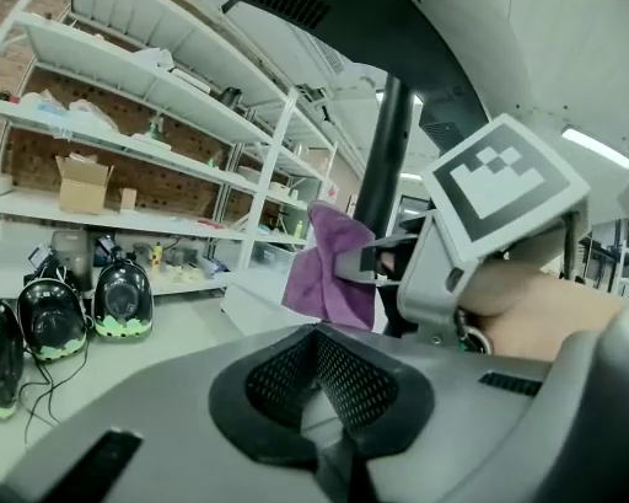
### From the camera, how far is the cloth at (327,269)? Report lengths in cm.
Approximately 19.3 cm.

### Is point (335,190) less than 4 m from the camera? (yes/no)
Yes.

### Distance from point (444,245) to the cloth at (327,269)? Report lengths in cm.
About 12.5 cm.

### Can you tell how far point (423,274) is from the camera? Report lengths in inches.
Looks like 3.4 in.

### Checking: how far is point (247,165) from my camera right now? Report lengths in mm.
Looks like 1979 mm.

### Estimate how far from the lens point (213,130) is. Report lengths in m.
It's roughly 1.404 m from the lens.

